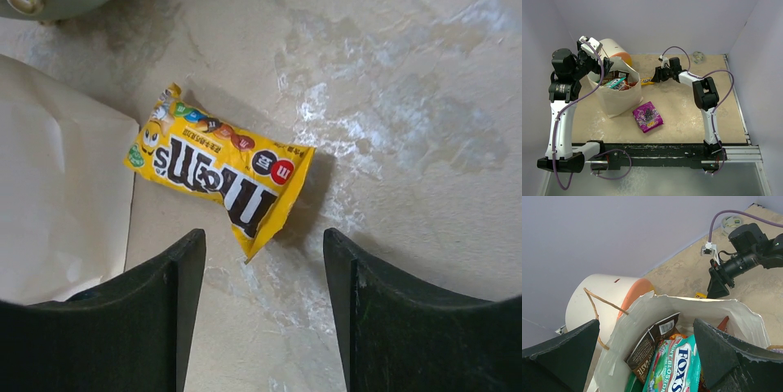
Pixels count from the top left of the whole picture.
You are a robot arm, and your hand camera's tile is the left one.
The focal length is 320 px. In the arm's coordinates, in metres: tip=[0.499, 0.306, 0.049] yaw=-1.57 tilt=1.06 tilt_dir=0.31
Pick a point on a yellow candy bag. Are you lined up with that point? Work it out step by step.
Yellow candy bag: pixel (220, 167)
Spot straight below the gripper: (272, 233)
Offset right in the picture ≈ -0.023 m
Offset up in the picture ≈ 0.034 m
Picture right, in the arm's axes = (cos(yaw), sin(yaw)) = (cos(-1.57), sin(-1.57)) = (0.001, -1.000)
Picture up, in the arm's axes = (-sin(yaw), cos(yaw)) = (1.000, 0.001)
Move = offset right × picture right + offset up × picture up = -0.023 × (0.001, -1.000) + 0.034 × (1.000, 0.001) = (0.034, 0.023) m
Target = tip + move = (0.499, 0.306) + (0.034, 0.023) = (0.533, 0.329) m
Distance to move = √(0.034² + 0.023²) = 0.041 m
Lined up (within 0.02 m)? 0.041 ≥ 0.02, so no
